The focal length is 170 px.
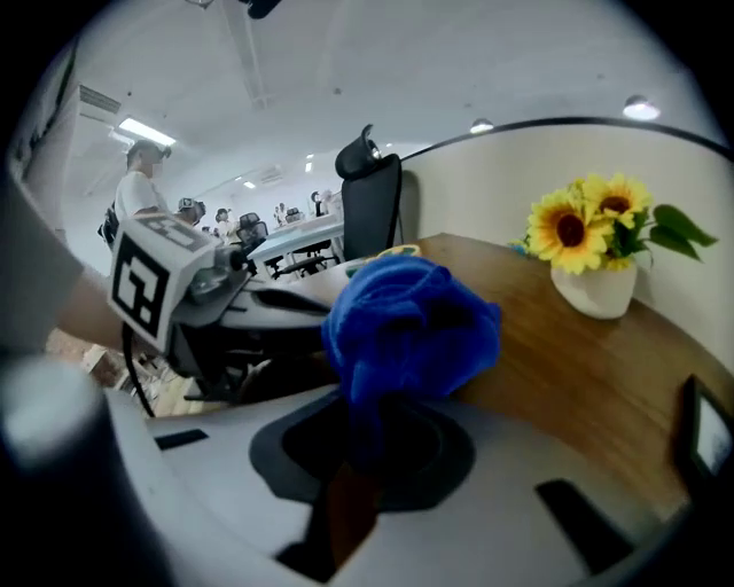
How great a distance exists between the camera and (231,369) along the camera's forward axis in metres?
0.12

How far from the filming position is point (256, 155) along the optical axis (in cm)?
257.1

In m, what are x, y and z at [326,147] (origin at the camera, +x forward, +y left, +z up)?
(2.926, 0.875, 3.125)

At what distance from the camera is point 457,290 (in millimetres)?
98

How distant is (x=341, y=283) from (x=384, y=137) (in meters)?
4.22

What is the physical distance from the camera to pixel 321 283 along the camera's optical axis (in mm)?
361

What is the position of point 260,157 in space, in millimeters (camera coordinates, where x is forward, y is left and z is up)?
(2646, 2192, 2837)

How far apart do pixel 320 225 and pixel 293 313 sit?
1409mm

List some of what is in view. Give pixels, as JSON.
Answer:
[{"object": "white vase", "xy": [595, 289]}, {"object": "fabric", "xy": [407, 321]}]

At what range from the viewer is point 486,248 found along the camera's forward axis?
0.35m

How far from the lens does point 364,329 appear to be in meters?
0.10

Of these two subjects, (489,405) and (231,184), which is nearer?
(489,405)

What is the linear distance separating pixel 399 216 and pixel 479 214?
0.42 m

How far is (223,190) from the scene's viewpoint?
9.193ft

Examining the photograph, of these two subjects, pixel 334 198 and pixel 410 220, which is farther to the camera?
pixel 334 198

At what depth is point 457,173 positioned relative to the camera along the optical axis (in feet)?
1.25

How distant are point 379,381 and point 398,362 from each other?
1.6cm

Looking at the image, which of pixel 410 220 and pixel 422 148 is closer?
pixel 422 148
